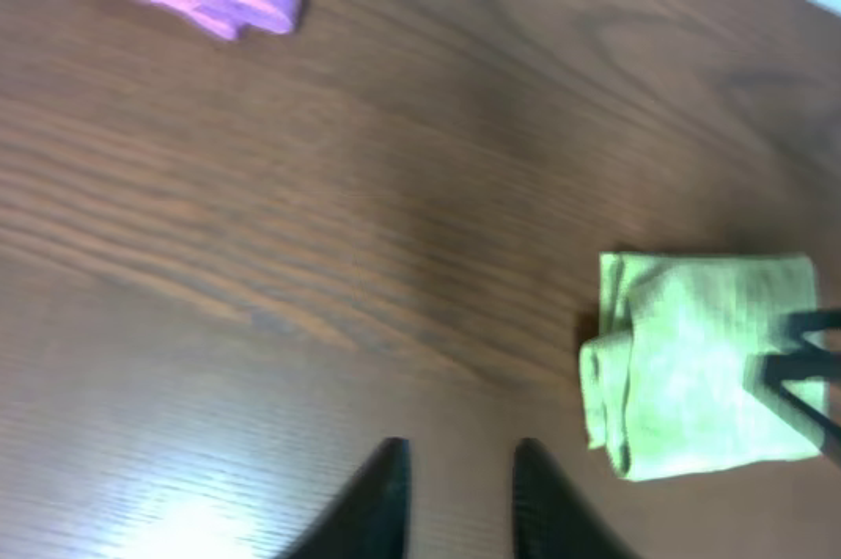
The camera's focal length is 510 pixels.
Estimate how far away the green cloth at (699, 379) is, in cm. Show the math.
Actual span ≈ 12.7 cm
Edges: (695, 257), (702, 471)
Apparent span = √((702 - 695)² + (471 - 257)²) = 214 px
Distance = focal length · actual span / apparent span = 510 · 12.7 / 214 = 30.3 cm
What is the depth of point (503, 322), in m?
0.310
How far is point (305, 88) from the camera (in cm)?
29.9
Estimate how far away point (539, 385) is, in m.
0.310
